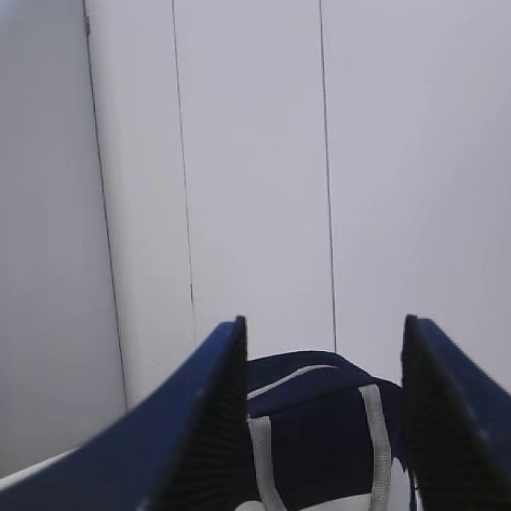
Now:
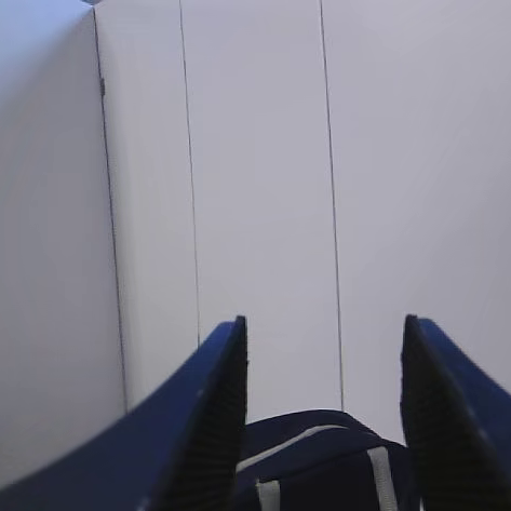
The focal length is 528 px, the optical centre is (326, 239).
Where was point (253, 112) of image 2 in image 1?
[244, 52]
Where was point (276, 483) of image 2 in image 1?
[266, 418]
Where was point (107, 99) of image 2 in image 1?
[92, 40]
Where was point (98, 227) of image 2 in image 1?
[87, 174]
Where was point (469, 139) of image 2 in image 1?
[469, 79]
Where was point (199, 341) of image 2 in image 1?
[192, 290]
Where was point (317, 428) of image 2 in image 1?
[308, 368]
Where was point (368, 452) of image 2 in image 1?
[360, 389]
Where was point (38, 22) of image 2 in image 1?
out of view
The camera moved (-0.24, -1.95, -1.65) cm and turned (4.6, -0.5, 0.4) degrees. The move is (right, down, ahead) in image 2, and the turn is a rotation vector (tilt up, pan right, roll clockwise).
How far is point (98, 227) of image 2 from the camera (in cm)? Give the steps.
Match in image 1: (87, 174)
Lens distortion: small
Without the rotation = (87, 174) rotated by (-4.6, 0.5, -0.4) degrees = (94, 219)
Shift in y = 219 - 227 = -8 px, too small to triangulate
Depth ~ 137.7 cm
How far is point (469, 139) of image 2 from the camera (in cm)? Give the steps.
Match in image 1: (469, 79)
Lens distortion: small
Without the rotation = (469, 79) rotated by (-4.6, 0.5, -0.4) degrees = (470, 123)
Shift in y = 123 - 139 = -16 px
Pixels from centre = 123 - 239 = -116 px
Depth = (focal length * move down - pixels from centre * move ahead) / shift = (528 * (-1.95) - (-116) * (-1.65)) / (-16) = (-1029.6 - 191.4) / (-16) = -1221 / (-16) = 76.3 cm
